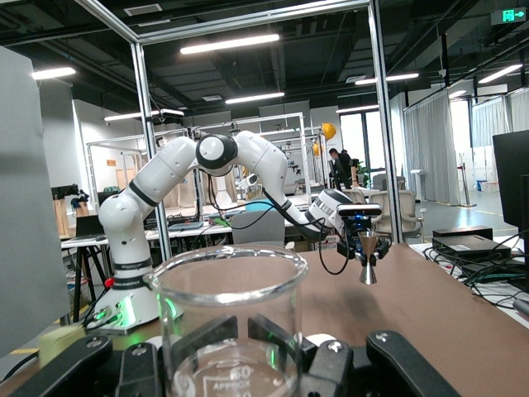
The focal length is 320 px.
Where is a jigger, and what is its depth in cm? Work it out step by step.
Location: (368, 237)
Edge pixels: (367, 231), (367, 284)
Apparent span = 284 - 231 = 53 px
Physical span ≈ 14.2 cm
Distance from the camera = focal length · physical span / apparent span = 320 · 14.2 / 53 = 85.7 cm
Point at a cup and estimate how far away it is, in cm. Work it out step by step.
Location: (228, 299)
Edge pixels: (161, 321), (300, 321)
Apparent span = 300 - 161 = 139 px
Physical span ≈ 4.6 cm
Distance from the camera = focal length · physical span / apparent span = 320 · 4.6 / 139 = 10.6 cm
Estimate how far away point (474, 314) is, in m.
0.79
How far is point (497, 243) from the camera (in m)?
1.20
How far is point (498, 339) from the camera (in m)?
0.68
